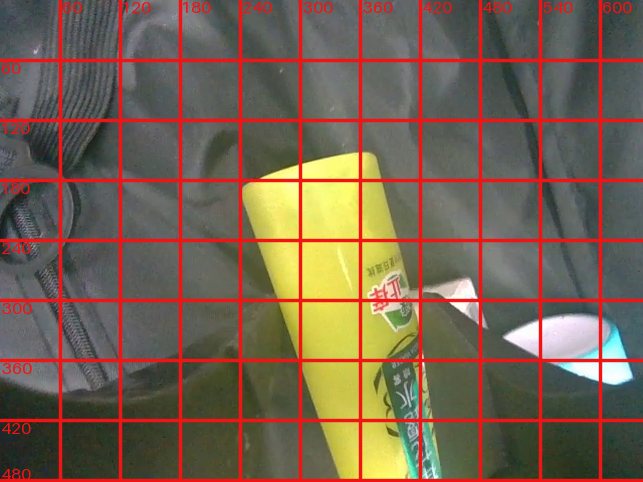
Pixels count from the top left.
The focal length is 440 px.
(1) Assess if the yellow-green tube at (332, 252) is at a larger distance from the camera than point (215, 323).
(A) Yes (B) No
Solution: B
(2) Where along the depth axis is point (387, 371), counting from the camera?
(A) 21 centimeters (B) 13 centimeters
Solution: B
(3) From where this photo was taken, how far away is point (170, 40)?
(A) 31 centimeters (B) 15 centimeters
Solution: B
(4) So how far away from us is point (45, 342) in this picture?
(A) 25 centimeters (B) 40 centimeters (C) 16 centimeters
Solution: C
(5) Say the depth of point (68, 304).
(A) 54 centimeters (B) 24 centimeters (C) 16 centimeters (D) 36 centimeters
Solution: C
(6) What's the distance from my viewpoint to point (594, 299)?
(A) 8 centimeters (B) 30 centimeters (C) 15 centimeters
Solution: C
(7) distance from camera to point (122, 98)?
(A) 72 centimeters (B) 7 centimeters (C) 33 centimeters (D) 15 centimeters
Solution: D
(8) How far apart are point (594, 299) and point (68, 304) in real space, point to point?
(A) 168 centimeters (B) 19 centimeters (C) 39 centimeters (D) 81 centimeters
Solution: B
